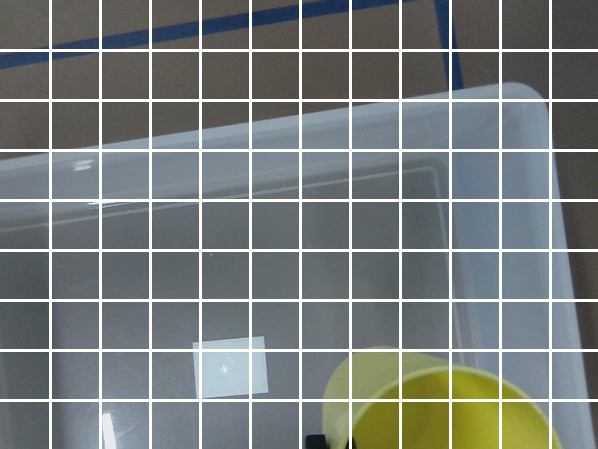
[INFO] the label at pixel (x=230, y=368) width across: 4.4 cm.
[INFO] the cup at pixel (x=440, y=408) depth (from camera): 21.1 cm.
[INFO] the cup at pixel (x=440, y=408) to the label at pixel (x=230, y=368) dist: 12.4 cm.
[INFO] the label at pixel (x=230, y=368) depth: 26.6 cm.
